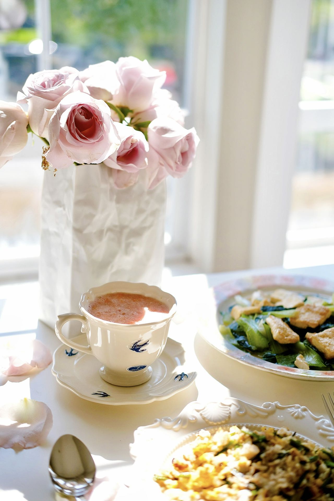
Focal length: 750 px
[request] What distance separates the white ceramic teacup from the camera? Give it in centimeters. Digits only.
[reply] 74.2
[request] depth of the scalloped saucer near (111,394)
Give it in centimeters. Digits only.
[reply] 76.0
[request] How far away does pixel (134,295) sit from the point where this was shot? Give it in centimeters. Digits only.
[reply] 81.6
